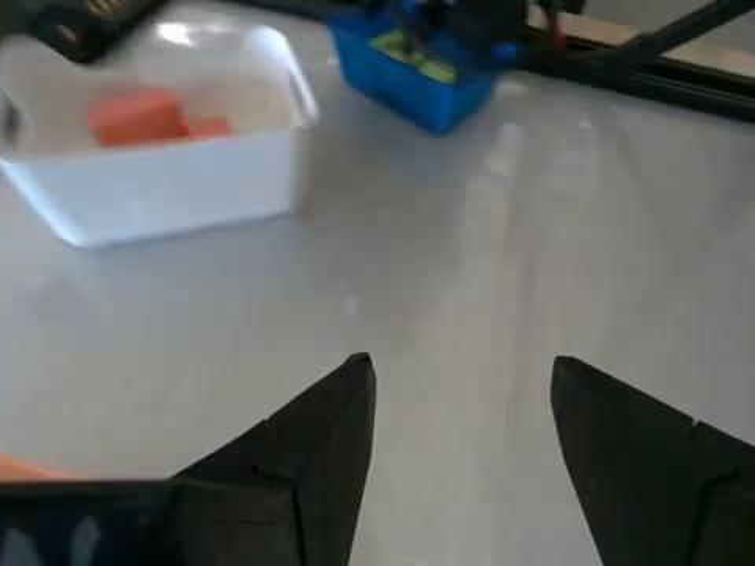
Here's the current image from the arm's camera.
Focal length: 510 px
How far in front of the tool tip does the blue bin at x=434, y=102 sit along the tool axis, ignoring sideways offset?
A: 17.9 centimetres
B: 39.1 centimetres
B: 39.1 centimetres
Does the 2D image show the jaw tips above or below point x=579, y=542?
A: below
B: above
B: above
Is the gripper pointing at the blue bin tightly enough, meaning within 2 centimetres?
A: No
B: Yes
A: No
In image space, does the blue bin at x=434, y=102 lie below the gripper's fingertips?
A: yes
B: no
B: no
